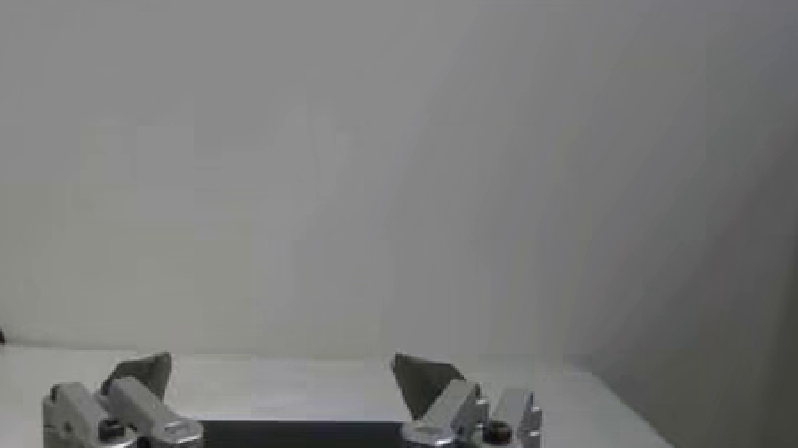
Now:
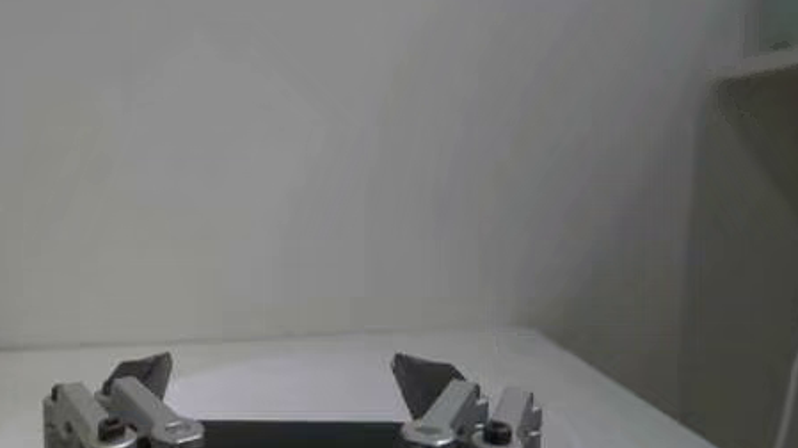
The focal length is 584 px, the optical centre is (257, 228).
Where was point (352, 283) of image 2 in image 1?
[387, 304]
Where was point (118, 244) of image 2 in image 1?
[138, 243]
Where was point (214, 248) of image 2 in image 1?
[239, 254]
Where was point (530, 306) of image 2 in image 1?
[585, 345]
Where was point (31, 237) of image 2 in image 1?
[50, 229]
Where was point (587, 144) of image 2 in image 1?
[670, 169]
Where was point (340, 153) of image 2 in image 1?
[384, 162]
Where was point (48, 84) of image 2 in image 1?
[75, 69]
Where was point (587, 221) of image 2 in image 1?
[661, 256]
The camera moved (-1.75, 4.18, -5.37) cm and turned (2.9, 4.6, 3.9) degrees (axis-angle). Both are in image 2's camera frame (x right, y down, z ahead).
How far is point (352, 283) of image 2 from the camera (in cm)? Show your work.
Same point in image 1: (387, 304)
Lens distortion: small
Without the rotation = (387, 304) rotated by (-2.9, -4.6, -3.9) degrees = (345, 326)
Shift in y = 326 − 283 = 43 px
Pixels from centre = 326 − 228 = 98 px
Depth = (focal length × move down − pixels from centre × move ahead) ÷ shift = (584 × 4.18 − 98 × (-5.37)) ÷ 43 = (2441.12 − (-526.26)) ÷ 43 = 2967.38 ÷ 43 = 69.0 cm
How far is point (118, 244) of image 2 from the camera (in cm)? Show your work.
Same point in image 1: (138, 243)
Lens distortion: small
Without the rotation = (138, 243) rotated by (-2.9, -4.6, -3.9) degrees = (90, 283)
Shift in y = 283 − 244 = 39 px
Pixels from centre = 283 − 228 = 55 px
Depth = (focal length × move down − pixels from centre × move ahead) ÷ shift = (584 × 4.18 − 55 × (-5.37)) ÷ 39 = (2441.12 − (-295.35)) ÷ 39 = 2736.47 ÷ 39 = 70.2 cm
